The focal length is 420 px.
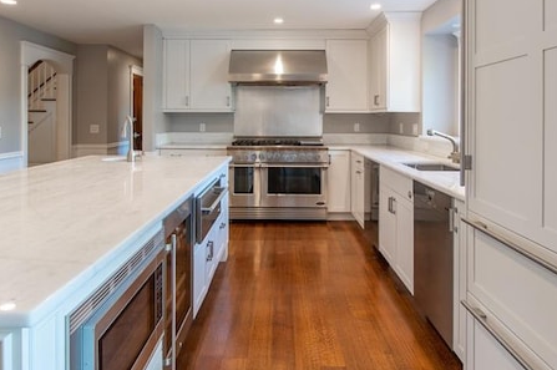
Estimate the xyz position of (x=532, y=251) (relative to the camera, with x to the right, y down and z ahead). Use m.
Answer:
(0.74, 0.19, 1.23)

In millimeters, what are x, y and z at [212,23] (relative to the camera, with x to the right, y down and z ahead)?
(-764, -1873, 4677)

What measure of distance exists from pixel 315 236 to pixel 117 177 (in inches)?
105

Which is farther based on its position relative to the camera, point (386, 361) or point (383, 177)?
point (383, 177)

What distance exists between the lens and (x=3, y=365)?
0.70 meters

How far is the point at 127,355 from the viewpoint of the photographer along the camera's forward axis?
1211 millimetres

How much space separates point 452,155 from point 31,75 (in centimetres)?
697

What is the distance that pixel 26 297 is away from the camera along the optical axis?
72 centimetres

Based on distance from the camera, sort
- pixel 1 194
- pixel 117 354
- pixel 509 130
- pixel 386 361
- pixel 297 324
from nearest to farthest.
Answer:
pixel 117 354 → pixel 509 130 → pixel 1 194 → pixel 386 361 → pixel 297 324

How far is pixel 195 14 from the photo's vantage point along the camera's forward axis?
4296 mm

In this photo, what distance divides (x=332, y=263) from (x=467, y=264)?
1946 millimetres

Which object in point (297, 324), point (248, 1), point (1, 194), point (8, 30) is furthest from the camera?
point (8, 30)

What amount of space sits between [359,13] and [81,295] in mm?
4123

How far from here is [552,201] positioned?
1.16m

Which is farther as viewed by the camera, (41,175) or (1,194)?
(41,175)

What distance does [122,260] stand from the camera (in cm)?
112

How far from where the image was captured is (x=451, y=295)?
2052 mm

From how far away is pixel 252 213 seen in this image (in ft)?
16.4

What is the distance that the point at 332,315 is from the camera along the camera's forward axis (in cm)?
262

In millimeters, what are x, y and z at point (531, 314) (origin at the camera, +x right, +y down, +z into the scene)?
(759, 386, 1286)

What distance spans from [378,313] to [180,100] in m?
3.62

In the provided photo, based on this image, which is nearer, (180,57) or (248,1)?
(248,1)

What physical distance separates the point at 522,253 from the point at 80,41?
20.3 feet
